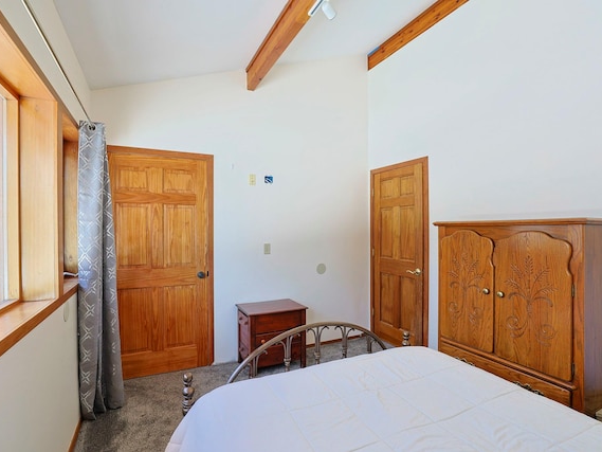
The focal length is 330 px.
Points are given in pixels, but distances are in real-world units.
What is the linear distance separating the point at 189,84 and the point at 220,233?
1.47 m

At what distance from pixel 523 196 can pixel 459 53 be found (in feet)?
4.66

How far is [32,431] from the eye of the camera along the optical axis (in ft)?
4.42

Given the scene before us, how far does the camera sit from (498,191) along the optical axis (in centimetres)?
269

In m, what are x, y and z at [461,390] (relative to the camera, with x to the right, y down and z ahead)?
(0.68, 0.70, 1.42)

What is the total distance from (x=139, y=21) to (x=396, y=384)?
97.9 inches

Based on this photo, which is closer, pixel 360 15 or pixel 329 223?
pixel 360 15

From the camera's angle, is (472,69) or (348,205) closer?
(472,69)

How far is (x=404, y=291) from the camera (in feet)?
11.8

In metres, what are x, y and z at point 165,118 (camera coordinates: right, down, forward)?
(-1.27, -1.01, 3.02)

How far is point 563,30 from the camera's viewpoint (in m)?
2.27

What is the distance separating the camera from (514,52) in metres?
2.56

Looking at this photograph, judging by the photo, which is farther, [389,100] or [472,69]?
[389,100]

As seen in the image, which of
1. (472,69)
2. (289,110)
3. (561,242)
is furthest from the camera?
(289,110)

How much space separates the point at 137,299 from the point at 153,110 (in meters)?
1.74

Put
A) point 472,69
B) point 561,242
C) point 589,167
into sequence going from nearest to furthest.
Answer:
point 561,242, point 589,167, point 472,69

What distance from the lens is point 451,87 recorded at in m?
3.05

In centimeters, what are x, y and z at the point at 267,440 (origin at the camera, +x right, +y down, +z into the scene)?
(-11, 70, 106)

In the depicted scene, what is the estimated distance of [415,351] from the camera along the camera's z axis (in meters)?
1.83

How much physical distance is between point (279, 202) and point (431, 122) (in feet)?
5.63

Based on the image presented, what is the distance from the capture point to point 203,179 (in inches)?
125

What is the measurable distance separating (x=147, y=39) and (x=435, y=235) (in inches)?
115

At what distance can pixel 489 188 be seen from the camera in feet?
9.06
